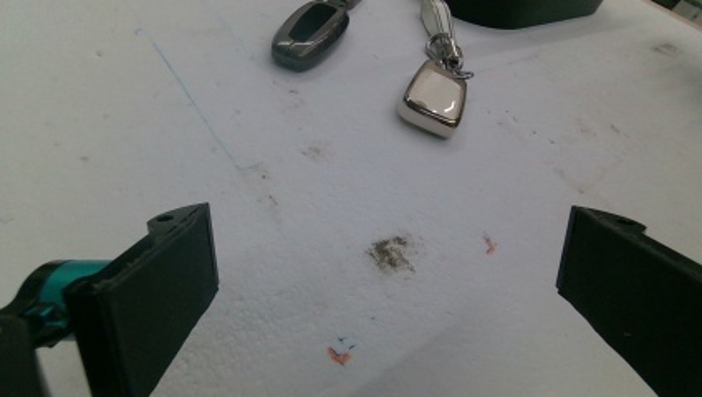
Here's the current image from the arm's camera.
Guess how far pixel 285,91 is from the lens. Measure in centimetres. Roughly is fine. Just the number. 23
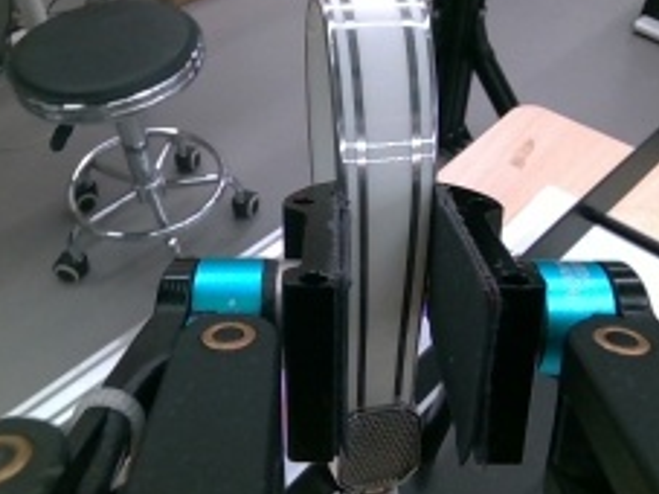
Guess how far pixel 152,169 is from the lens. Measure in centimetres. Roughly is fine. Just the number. 123
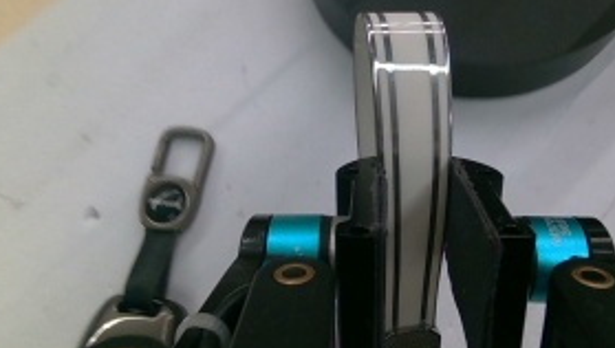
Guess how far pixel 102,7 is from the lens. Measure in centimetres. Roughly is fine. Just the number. 23
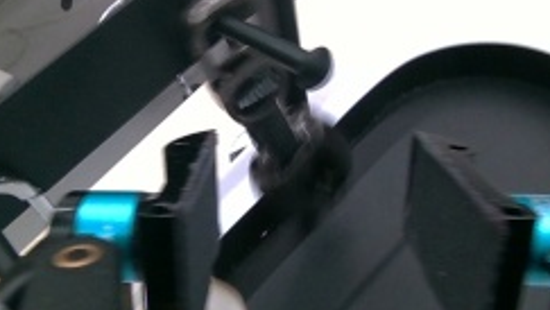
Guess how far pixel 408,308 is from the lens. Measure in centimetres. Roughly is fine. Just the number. 24
